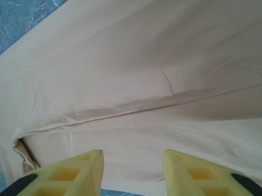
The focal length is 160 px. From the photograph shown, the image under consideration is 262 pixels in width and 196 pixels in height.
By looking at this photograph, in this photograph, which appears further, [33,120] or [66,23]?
[33,120]

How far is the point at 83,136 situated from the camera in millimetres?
208

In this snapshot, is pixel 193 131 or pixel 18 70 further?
pixel 18 70

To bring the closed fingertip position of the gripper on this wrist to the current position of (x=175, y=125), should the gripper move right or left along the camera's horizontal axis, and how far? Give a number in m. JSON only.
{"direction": "right", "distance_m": 0.037}

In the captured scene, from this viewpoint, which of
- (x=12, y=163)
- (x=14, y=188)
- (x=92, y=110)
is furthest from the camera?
(x=12, y=163)

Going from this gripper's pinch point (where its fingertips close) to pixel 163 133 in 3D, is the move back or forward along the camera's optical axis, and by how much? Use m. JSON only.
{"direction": "forward", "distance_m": 0.056}

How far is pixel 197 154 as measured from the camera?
14.1 centimetres

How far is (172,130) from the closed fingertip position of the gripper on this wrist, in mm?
62

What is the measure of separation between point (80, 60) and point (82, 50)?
0.038 feet

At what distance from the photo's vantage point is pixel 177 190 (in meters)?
0.07

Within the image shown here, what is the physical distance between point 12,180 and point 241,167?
19.12 inches

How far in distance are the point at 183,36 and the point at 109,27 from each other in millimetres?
64

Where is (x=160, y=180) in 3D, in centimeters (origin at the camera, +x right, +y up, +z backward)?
(3.1, -9.2, -17.4)

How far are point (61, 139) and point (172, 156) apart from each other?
202mm

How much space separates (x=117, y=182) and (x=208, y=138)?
138 millimetres

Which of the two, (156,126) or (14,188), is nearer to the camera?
(14,188)

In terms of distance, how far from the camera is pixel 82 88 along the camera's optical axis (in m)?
0.18

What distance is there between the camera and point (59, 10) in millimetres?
156

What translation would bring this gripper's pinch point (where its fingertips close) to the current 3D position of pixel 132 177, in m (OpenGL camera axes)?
(0.000, -0.062, -0.099)

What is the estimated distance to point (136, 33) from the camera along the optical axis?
0.13 meters

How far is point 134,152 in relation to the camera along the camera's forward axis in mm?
176

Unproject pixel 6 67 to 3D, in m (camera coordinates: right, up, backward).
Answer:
(-0.186, 0.043, -0.234)

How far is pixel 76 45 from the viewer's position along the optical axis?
6.37 inches

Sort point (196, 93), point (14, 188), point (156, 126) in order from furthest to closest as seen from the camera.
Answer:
point (156, 126), point (196, 93), point (14, 188)

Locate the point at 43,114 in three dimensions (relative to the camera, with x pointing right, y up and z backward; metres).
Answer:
(-0.130, -0.027, -0.233)

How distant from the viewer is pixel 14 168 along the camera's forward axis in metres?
0.36

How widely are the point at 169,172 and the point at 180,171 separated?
1.7cm
